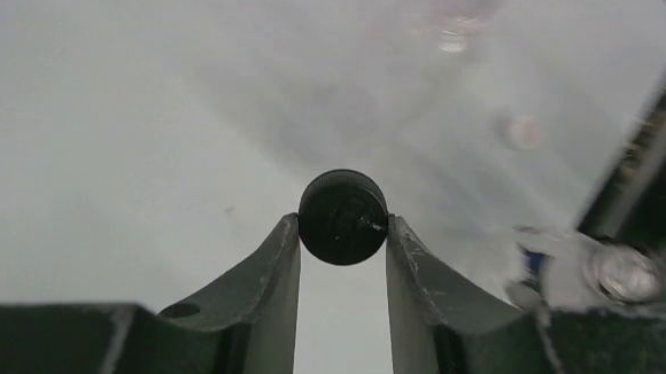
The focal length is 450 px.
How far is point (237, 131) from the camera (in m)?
0.367
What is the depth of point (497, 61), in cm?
44.9
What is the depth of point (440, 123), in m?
0.417
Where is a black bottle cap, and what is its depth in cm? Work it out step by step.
Position in the image: (342, 217)
Edge pixels: (343, 169), (343, 265)
Size in the image = 265 - 169 = 96 px
Physical size ~ 3.0 cm
Distance = focal length * physical size / size in the image = 450 * 3.0 / 96 = 14.1 cm
